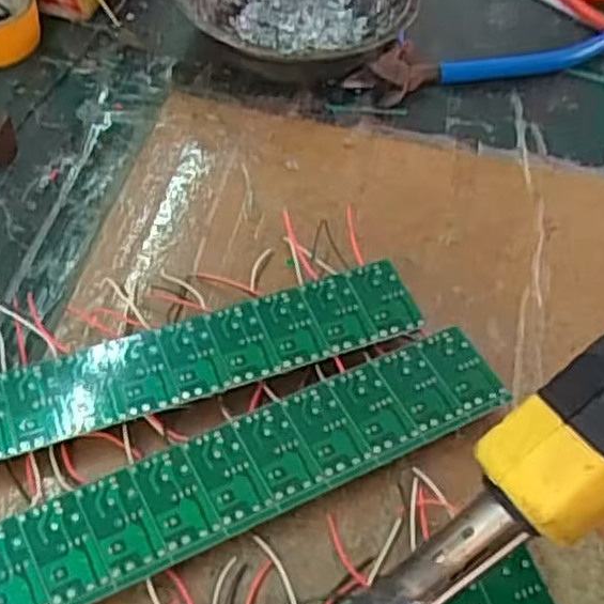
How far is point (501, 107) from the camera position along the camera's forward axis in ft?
1.484

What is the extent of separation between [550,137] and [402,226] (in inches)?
4.28

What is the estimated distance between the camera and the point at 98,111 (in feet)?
1.365

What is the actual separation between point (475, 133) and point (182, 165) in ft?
0.506

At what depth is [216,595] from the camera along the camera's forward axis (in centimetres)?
27.0

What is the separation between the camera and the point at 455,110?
447mm

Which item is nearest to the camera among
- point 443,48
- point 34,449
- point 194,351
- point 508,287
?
point 34,449

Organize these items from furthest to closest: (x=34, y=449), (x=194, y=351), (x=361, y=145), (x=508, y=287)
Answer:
1. (x=361, y=145)
2. (x=508, y=287)
3. (x=194, y=351)
4. (x=34, y=449)

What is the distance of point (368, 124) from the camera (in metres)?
0.432

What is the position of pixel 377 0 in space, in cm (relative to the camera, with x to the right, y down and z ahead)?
(4.1, -16.6, 46.7)

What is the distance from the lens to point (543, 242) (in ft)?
1.282

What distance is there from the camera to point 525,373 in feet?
1.124

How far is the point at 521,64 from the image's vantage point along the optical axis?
46.2 centimetres

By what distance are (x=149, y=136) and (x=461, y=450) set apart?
217 mm

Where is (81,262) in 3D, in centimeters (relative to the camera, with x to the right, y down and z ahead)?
(-9.8, -1.7, 35.4)

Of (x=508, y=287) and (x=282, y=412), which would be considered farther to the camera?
(x=508, y=287)

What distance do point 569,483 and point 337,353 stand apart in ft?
0.460

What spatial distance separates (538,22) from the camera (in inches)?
19.97

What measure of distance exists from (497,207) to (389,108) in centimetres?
8.4

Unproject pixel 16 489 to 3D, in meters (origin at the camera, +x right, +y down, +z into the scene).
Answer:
(-0.103, 0.068, 0.283)

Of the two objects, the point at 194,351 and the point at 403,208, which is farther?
the point at 403,208

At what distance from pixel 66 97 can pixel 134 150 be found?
5.4 cm
